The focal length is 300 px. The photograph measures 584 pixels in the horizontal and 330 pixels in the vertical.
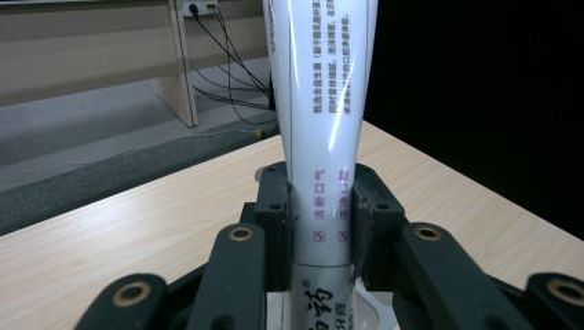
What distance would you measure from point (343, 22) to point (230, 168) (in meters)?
0.39

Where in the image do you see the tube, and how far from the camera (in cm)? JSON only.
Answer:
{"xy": [321, 103], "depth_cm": 8.7}

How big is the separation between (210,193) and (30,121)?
183.4 centimetres

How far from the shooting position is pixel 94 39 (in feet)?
3.97

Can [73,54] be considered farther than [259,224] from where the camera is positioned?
Yes

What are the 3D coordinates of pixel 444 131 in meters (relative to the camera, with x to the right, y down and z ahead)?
(0.494, -0.111, 0.967)

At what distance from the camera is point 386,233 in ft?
0.25

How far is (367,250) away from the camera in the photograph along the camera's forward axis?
0.08 m

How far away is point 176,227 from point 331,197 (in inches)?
12.22

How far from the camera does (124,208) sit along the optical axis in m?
0.37

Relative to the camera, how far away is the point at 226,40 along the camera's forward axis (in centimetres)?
151.9

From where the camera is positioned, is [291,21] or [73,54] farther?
[73,54]

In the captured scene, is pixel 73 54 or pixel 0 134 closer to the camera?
pixel 73 54

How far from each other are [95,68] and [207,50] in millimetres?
511

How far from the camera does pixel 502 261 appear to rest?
34.5 cm

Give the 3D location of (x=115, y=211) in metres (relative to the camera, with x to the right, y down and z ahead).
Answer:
(-0.219, 0.057, 0.368)

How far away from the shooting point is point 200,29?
57.05 inches

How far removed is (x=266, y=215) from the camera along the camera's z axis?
75 millimetres
